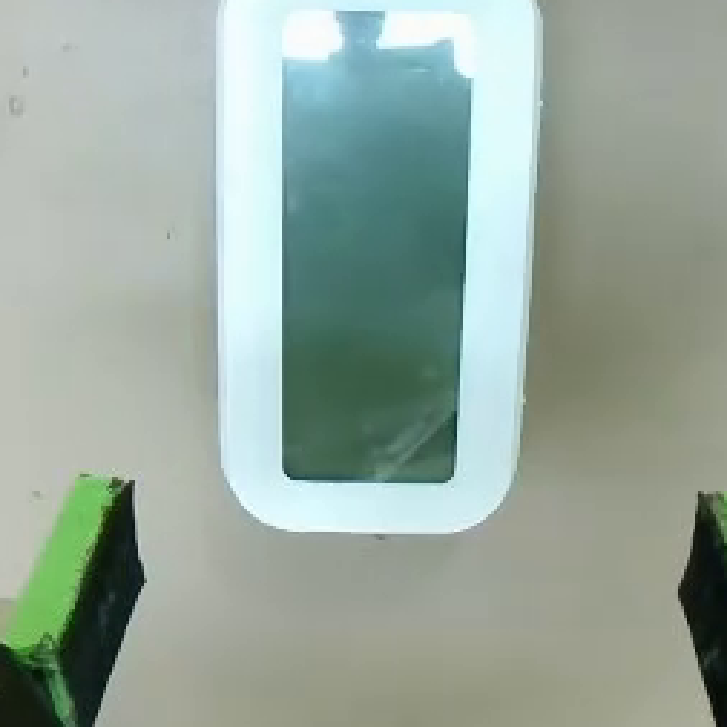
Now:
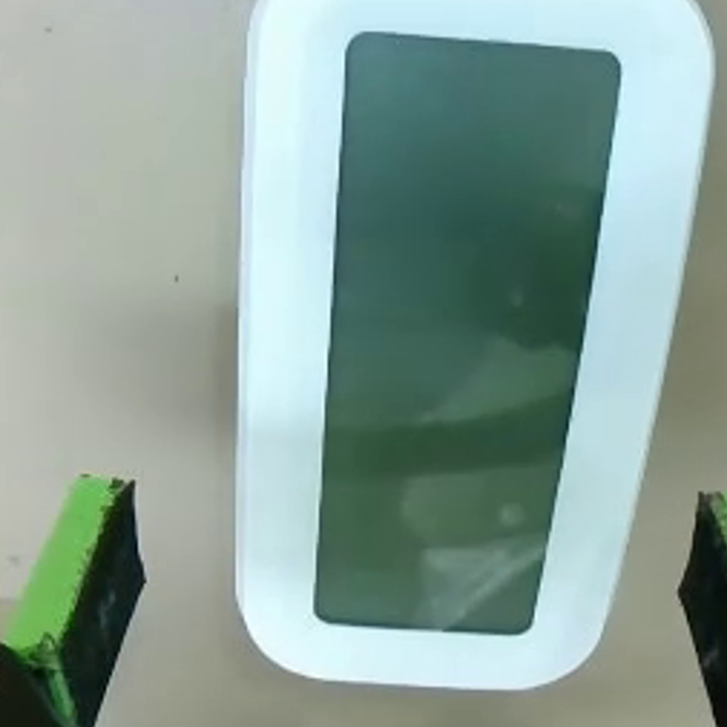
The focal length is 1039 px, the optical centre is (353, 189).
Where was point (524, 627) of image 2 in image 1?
[448, 477]
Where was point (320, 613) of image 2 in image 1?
[288, 471]
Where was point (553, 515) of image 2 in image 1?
[459, 375]
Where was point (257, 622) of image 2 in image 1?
[242, 488]
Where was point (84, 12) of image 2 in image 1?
[94, 32]
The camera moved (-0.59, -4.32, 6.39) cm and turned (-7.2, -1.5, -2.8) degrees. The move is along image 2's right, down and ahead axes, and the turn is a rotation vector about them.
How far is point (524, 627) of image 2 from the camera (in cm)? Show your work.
In image 1: (448, 477)
Lens distortion: too large to triangulate
Depth by eye ≈ 18.4 cm
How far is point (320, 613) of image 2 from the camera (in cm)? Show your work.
In image 1: (288, 471)
Lens distortion: too large to triangulate
Depth by eye ≈ 18.5 cm
